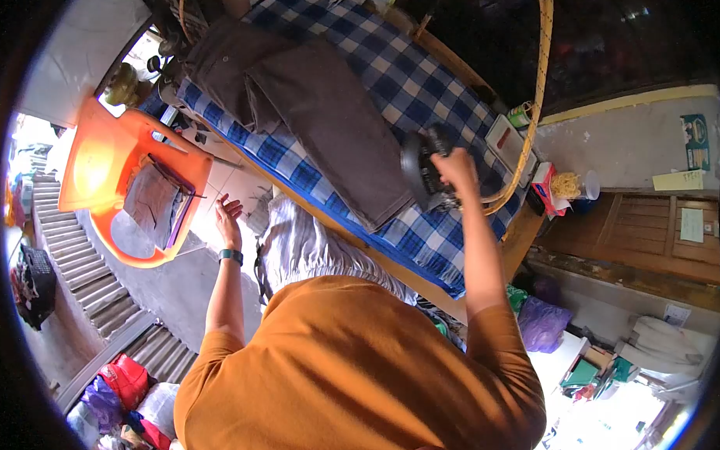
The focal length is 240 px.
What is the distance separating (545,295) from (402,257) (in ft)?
4.185

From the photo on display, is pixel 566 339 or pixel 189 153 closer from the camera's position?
pixel 189 153

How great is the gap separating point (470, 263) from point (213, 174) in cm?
125.3

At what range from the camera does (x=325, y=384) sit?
0.160 m

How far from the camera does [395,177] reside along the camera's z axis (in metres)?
0.548

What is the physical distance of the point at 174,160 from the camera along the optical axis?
2.150 feet

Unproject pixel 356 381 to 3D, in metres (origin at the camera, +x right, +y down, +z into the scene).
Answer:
(-0.005, 0.124, 0.161)

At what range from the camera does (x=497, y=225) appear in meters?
0.600

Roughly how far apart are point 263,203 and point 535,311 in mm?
1635

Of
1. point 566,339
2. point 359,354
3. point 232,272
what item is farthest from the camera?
point 566,339

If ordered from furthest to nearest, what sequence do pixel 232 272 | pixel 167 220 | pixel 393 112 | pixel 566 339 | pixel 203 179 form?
pixel 566 339 → pixel 203 179 → pixel 167 220 → pixel 393 112 → pixel 232 272

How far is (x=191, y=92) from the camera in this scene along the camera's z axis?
1.406ft

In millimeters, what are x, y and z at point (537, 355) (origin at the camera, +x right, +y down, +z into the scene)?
(1022, 792, 962)

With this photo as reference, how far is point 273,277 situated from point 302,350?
239 mm

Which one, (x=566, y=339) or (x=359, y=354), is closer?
(x=359, y=354)

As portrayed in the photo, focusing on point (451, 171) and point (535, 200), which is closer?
point (451, 171)

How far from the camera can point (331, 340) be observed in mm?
196

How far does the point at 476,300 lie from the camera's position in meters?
0.333

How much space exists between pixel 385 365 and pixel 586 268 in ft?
4.808

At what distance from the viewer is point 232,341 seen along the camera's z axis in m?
0.271

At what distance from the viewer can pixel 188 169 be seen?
0.681m

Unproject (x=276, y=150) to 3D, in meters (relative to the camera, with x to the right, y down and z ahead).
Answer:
(-0.185, -0.162, 0.491)

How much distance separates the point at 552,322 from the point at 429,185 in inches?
45.92
